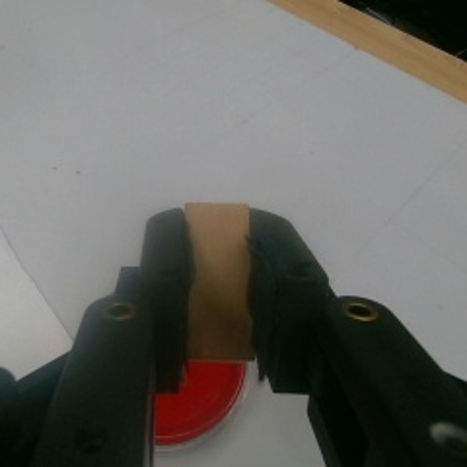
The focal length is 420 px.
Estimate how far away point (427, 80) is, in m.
0.35
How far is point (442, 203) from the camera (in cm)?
27.1
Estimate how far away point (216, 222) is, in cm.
10.1
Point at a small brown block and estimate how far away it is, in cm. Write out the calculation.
Pixel: (216, 220)
Edge pixels: (218, 204), (220, 358)
Apparent span = √((220 − 218)² + (358 − 204)²) = 154 px
Actual span ≈ 3.6 cm
Distance from the camera = focal length × actual span ÷ apparent span = 420 × 3.6 ÷ 154 = 9.8 cm
